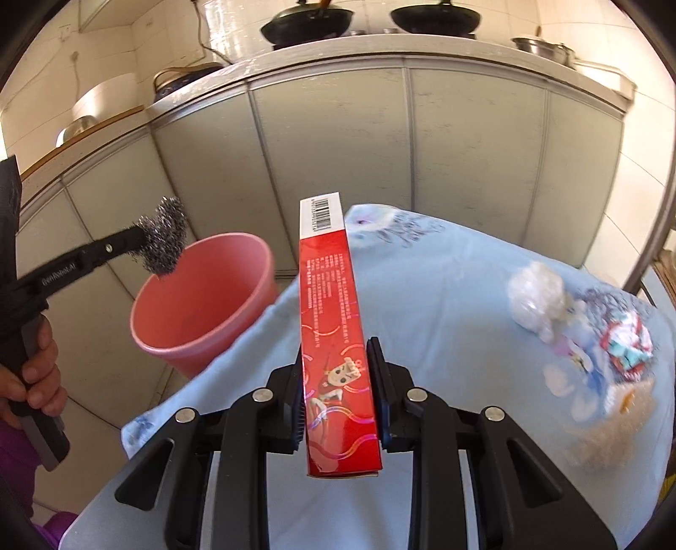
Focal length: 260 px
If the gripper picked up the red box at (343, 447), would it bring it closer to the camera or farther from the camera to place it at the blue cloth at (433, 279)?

Farther.

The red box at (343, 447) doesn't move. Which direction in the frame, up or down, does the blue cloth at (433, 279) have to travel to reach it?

Down.

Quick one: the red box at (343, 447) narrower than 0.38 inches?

No.

